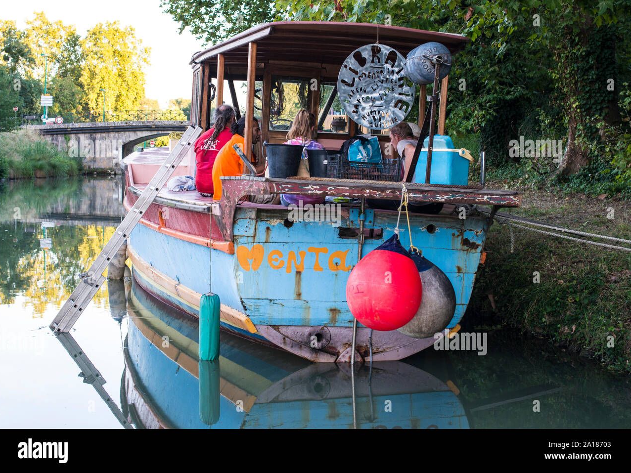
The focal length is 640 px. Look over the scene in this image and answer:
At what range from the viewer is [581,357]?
20.8 ft

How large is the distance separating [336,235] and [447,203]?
0.99 meters

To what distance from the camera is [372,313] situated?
4739 millimetres

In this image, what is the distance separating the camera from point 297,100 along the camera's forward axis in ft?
24.2

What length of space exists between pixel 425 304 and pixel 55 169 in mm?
35291

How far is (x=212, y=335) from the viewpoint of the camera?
234 inches

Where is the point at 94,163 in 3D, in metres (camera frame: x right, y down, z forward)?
(-16.58, -5.48, 47.69)

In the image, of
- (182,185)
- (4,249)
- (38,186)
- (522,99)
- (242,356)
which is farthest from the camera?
(38,186)

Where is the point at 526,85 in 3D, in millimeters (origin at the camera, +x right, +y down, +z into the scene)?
(5277, -3773, 15938)

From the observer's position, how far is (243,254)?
18.1 feet

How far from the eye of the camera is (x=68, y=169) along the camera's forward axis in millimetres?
38977

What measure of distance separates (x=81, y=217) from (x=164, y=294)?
1091cm

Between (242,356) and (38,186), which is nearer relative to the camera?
(242,356)

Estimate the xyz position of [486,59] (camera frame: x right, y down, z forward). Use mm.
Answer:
(3843, -3982, 14287)

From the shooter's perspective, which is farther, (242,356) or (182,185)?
(182,185)

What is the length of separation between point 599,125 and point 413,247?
801cm

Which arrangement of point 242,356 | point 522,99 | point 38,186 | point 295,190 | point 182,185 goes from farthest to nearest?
point 38,186 > point 522,99 > point 182,185 > point 242,356 > point 295,190

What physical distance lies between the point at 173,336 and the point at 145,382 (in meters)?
1.33

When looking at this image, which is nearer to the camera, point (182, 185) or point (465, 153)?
point (465, 153)

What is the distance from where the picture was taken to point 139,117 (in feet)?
156

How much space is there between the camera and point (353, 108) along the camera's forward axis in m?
5.74

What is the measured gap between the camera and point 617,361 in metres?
5.97

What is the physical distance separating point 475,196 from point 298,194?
149cm
